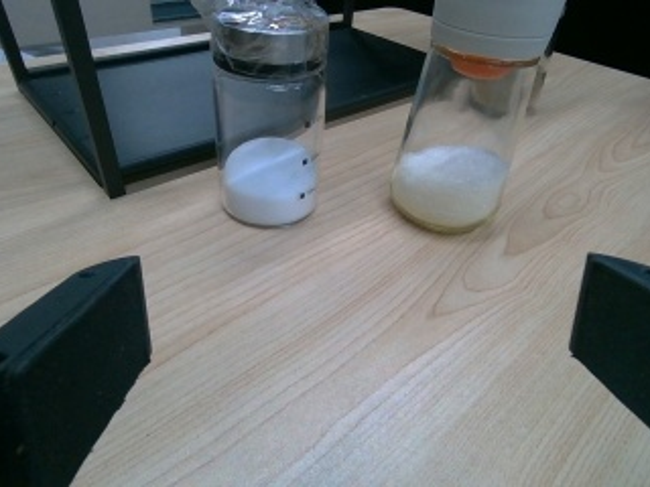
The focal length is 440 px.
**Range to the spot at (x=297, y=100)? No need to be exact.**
The depth is 0.21m.

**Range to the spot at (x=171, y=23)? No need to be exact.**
The depth is 1.60m.

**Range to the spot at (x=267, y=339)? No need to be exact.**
The depth is 0.19m.

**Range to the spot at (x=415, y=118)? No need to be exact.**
The depth is 0.25m.

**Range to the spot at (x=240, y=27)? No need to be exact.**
The depth is 0.19m.

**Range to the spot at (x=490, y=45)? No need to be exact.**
The depth is 0.20m.

